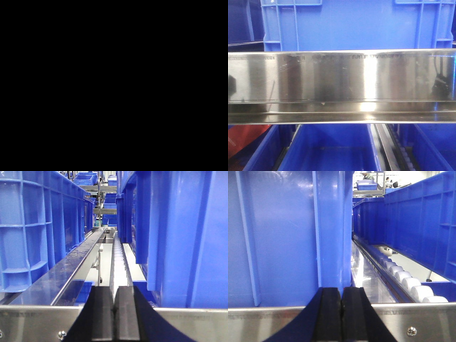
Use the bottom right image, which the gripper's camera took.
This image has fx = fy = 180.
How far into the scene is pixel (339, 321), counting from the camera?
0.078m
Give me the direct distance from pixel (305, 262) to the blue box wall at pixel (282, 235).
0.041m
Give the depth of the blue box wall at pixel (282, 235) relative to the camera.
0.187m
